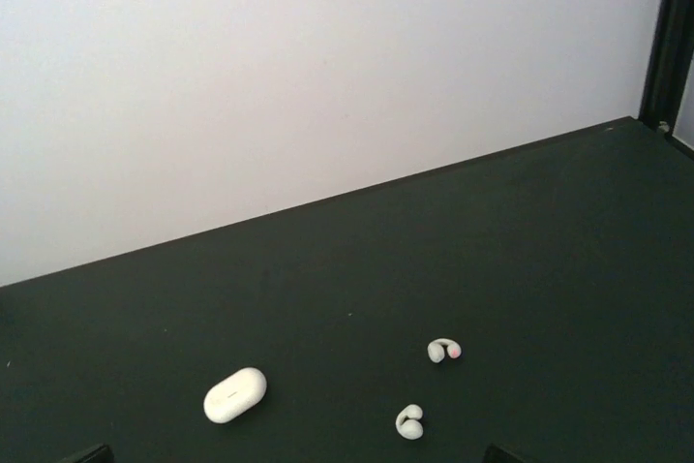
**Question:** Please estimate the real-world length of the charging case at x=236, y=392, taking its longest visible dimension. No need to be exact.
**Answer:** Best guess, 7 cm.

**Question:** width of the charging case at x=236, y=392? No need to be exact.
**Answer:** Looks like 4 cm.

